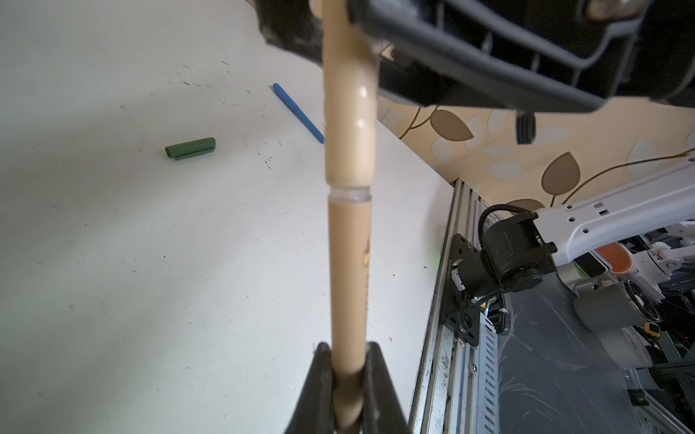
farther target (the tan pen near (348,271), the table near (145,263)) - The table
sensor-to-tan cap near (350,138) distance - 5cm
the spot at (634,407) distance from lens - 50cm
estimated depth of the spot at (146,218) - 25cm
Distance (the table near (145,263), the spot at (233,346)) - 11cm
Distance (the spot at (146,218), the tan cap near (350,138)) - 29cm
